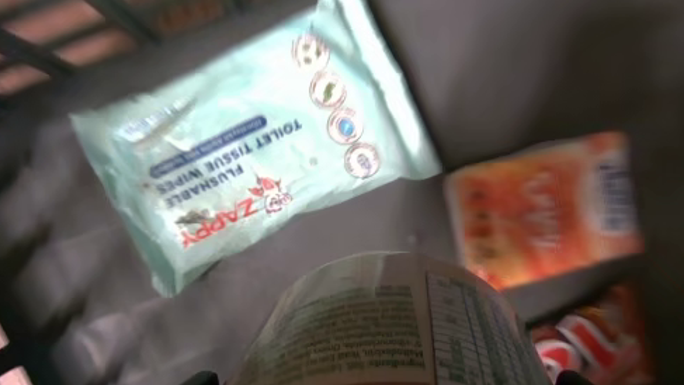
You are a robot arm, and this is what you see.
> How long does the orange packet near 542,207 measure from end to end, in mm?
around 78 millimetres
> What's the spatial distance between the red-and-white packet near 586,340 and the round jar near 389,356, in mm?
around 170 millimetres
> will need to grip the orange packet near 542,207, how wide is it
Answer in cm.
around 5.4 centimetres
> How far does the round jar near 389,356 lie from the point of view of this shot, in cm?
around 6.9 centimetres
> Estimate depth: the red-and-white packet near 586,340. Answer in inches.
around 8.2 inches
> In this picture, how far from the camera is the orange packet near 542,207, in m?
around 0.186 metres
